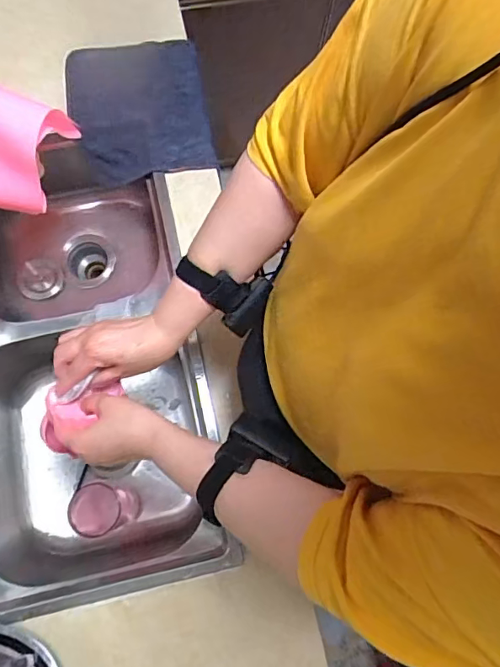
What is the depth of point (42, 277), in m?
0.911
